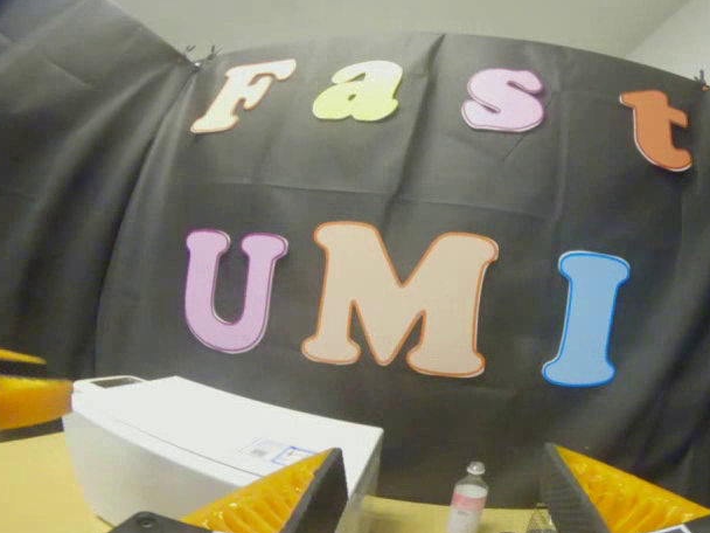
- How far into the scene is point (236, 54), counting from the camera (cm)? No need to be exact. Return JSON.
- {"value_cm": 103}
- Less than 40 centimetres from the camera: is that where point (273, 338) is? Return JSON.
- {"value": false}
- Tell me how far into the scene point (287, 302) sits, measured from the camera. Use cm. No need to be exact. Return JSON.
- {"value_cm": 77}
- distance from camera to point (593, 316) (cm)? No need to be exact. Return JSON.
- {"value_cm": 61}
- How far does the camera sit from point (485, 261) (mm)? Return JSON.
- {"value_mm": 679}
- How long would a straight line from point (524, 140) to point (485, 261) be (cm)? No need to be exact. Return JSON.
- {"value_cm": 33}
